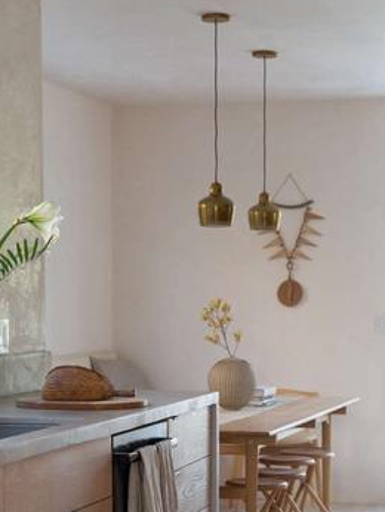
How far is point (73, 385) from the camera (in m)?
3.812
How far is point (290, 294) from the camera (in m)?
8.203
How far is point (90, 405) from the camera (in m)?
3.709
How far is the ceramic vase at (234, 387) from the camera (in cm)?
613.7
